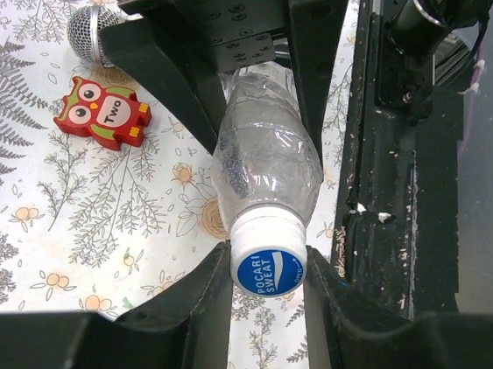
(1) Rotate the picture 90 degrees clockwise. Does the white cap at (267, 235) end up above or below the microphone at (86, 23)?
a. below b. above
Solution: a
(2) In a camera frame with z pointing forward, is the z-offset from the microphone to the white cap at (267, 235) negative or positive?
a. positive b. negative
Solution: b
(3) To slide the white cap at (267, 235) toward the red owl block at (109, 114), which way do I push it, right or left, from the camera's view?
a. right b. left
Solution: b
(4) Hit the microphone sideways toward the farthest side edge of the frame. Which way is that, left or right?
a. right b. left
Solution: a
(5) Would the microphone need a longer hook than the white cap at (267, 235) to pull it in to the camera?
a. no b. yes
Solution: b
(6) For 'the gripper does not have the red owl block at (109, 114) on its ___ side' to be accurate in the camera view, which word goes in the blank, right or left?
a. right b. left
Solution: a
